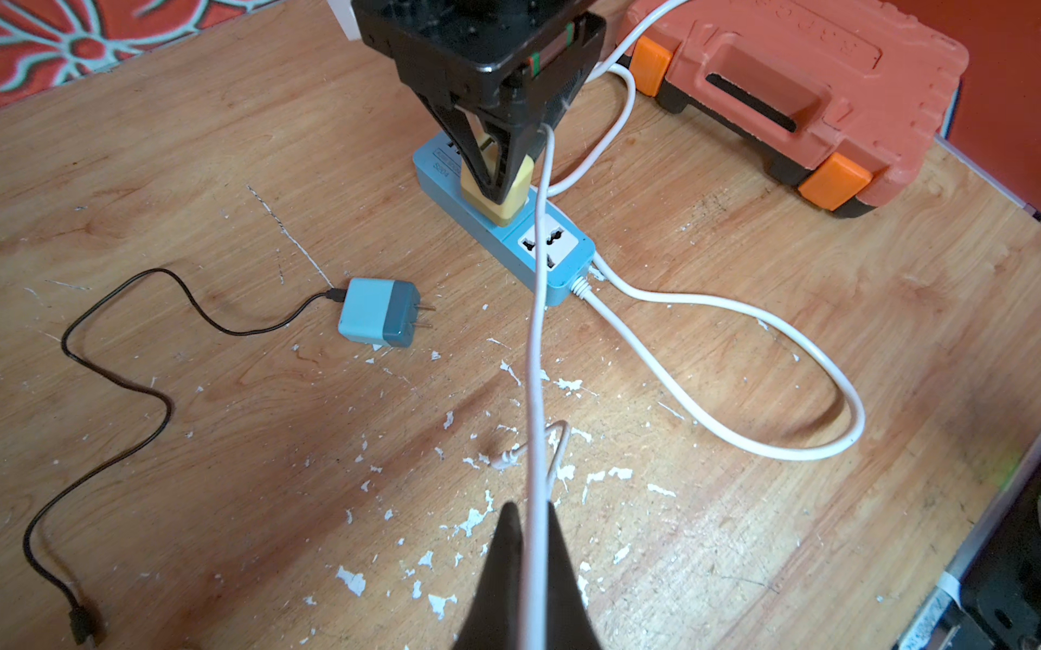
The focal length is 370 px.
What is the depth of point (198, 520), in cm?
22.6
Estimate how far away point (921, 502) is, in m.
0.252
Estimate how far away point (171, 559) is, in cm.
21.8
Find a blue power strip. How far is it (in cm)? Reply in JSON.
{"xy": [556, 265], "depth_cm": 26.4}
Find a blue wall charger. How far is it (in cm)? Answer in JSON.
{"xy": [377, 313], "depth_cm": 24.9}
